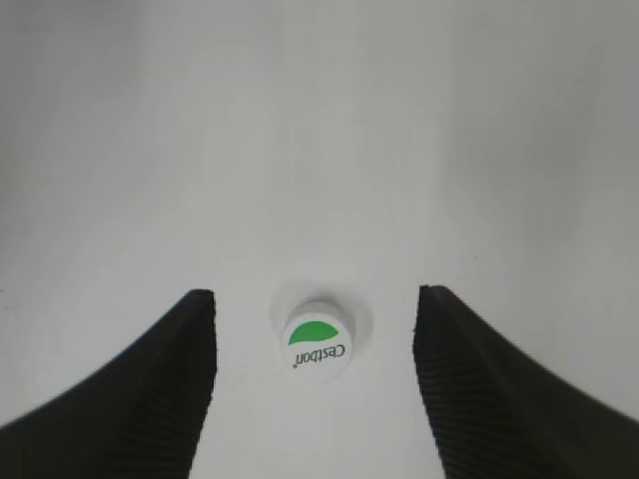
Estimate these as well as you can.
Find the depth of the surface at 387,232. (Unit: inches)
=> The depth of the surface at 387,232 is 7.7 in.
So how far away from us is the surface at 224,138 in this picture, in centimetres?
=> The range from the camera to the surface at 224,138 is 20.0 cm.
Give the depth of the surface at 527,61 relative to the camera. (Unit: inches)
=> Seen from the camera, the surface at 527,61 lies at a depth of 7.2 in.
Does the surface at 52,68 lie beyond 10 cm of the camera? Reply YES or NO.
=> YES.
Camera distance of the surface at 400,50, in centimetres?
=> The surface at 400,50 appears at a camera distance of 18.9 cm.
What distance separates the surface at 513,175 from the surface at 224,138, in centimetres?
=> The Euclidean distance from the surface at 513,175 to the surface at 224,138 measures 11.5 cm.
